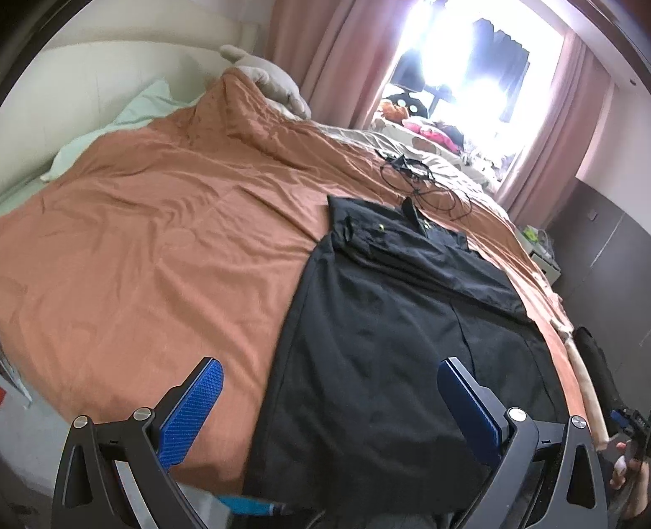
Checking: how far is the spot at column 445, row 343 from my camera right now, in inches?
12.7 in

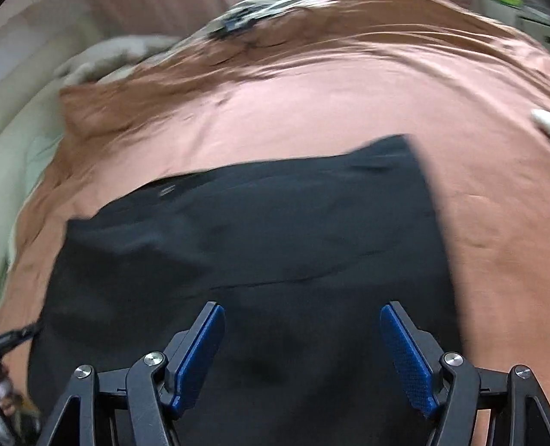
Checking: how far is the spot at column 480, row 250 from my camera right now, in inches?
6.3 in

